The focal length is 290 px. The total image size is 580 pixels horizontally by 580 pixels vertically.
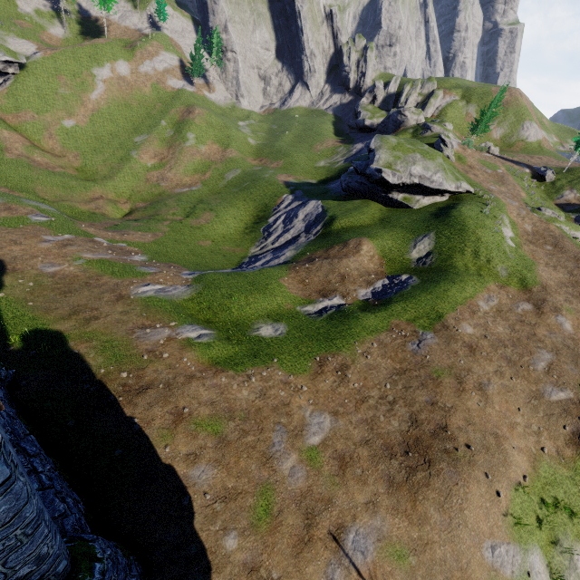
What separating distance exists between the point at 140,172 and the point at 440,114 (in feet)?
192

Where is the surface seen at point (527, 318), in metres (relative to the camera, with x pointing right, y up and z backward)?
(18.65, -2.24, -22.73)

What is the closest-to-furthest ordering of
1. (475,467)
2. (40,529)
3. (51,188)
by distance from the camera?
1. (40,529)
2. (475,467)
3. (51,188)

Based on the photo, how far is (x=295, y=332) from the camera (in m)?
21.3

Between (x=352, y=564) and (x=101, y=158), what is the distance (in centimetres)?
6286

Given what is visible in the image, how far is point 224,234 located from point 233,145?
2797 centimetres

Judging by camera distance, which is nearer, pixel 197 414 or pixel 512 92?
pixel 197 414

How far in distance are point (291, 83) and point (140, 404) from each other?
84.7 meters

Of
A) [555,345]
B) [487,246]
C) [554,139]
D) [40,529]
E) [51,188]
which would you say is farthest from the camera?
[554,139]

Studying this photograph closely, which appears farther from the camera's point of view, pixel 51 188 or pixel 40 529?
pixel 51 188

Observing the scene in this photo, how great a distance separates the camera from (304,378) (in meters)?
17.9

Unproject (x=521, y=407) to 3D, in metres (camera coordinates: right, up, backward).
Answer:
(13.87, -7.03, -17.38)

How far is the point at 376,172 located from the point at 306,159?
28338 mm

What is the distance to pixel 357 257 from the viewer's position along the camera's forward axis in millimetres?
29422

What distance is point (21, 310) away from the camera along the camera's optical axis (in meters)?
18.8

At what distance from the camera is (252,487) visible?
41.3 feet

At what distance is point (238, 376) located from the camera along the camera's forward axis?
16984 millimetres

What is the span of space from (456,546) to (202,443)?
12.0 m

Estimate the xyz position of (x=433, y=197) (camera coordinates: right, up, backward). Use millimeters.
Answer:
(17785, 11501, -35906)

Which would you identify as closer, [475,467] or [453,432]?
[475,467]

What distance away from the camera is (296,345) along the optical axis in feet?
65.8

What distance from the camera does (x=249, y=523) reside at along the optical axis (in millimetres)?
11523

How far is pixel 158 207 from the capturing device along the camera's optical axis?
4509 centimetres
